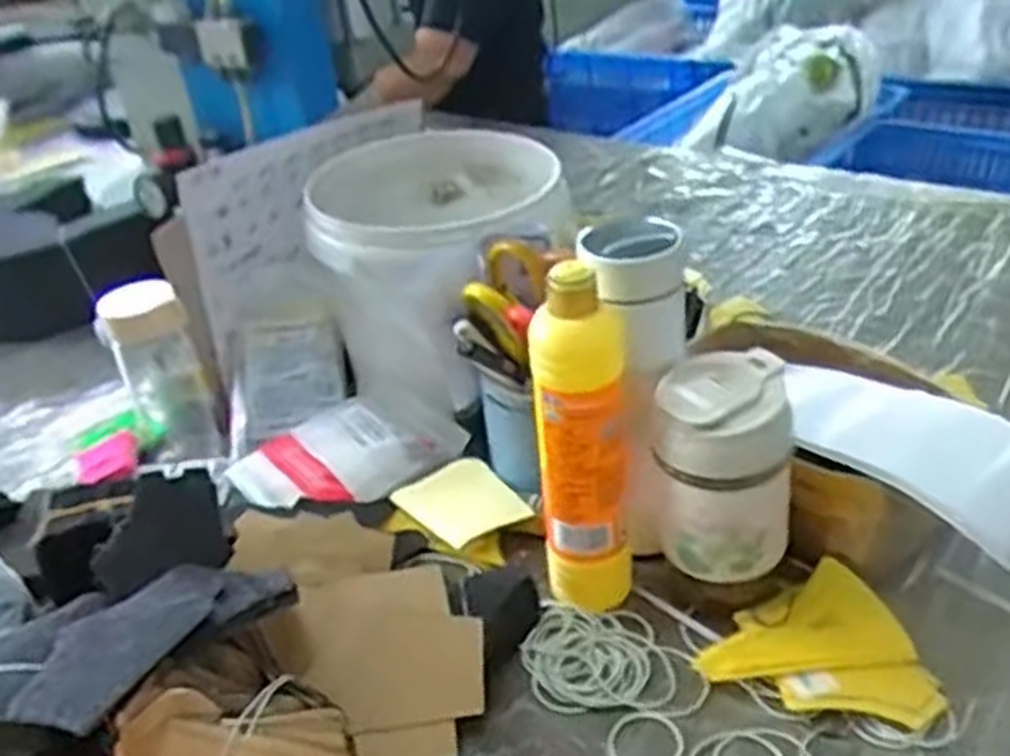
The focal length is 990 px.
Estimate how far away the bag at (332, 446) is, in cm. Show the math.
Edges: (254, 505), (432, 411)
Actual size ≈ 16.3 cm
Apparent size = √((432 − 254)² + (505 − 411)²) = 201 px
Depth = focal length × actual size / apparent size = 990 × 16.3 / 201 = 80.3 cm
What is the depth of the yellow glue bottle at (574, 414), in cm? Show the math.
Edges: (574, 259), (585, 611)
Actual size ≈ 21.6 cm
Apparent size = √((585 − 574)² + (611 − 259)²) = 352 px
Depth = focal length × actual size / apparent size = 990 × 21.6 / 352 = 60.8 cm
